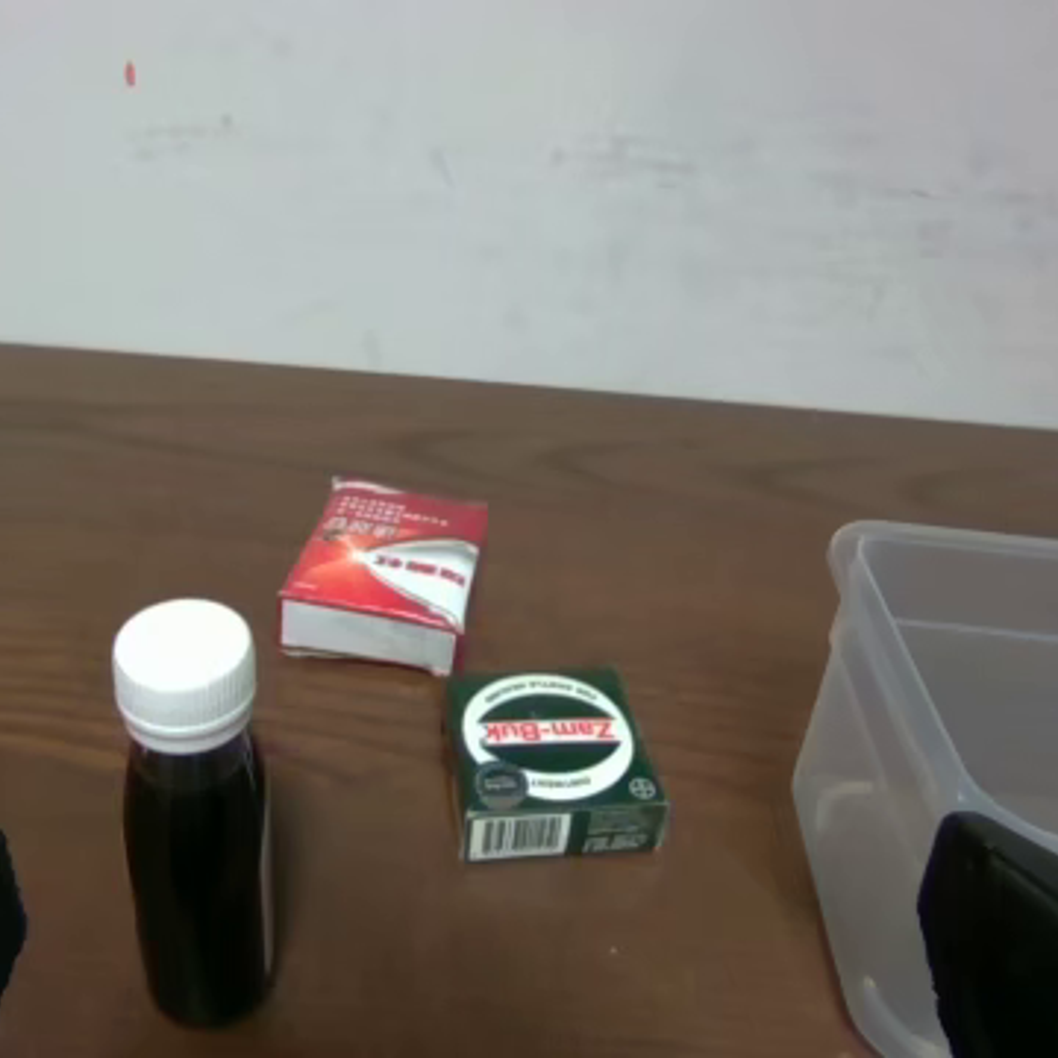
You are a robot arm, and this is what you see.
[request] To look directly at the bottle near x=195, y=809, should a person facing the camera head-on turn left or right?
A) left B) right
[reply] B
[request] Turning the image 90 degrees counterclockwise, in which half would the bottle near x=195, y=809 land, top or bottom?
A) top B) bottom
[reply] B
